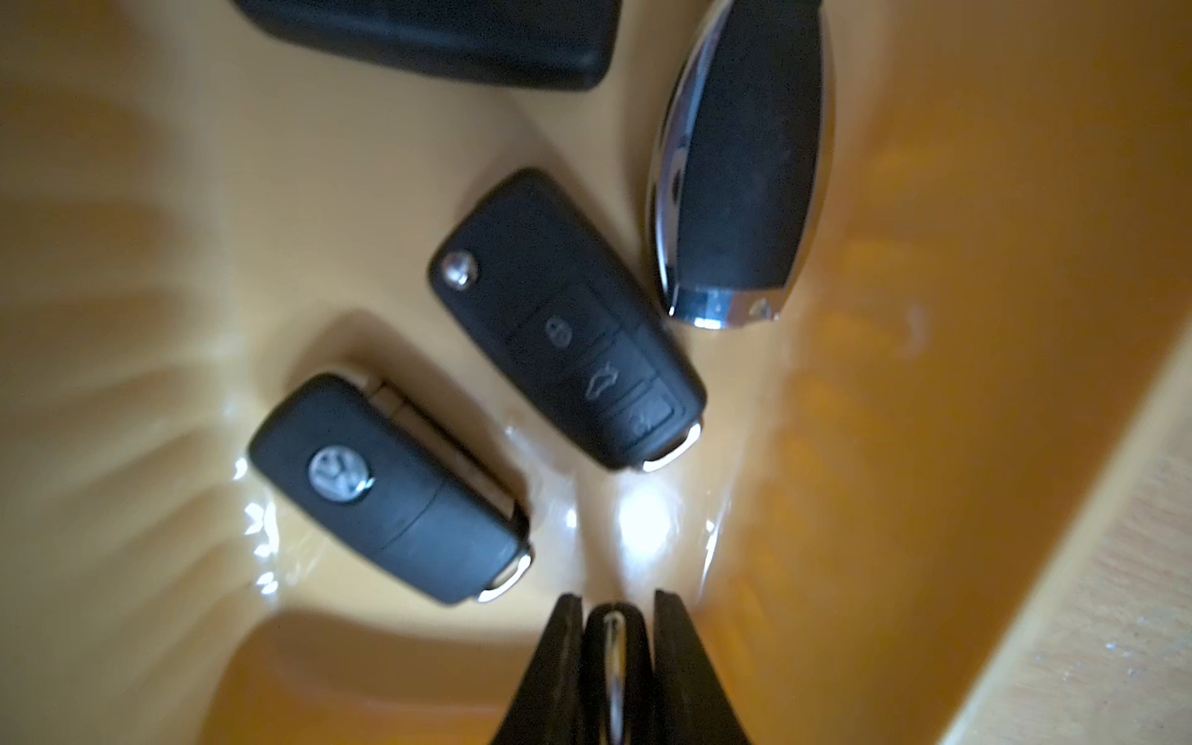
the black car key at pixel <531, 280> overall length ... 6.9 centimetres
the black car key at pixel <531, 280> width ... 3.3 centimetres
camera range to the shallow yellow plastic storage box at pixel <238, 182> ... 8.4 centimetres
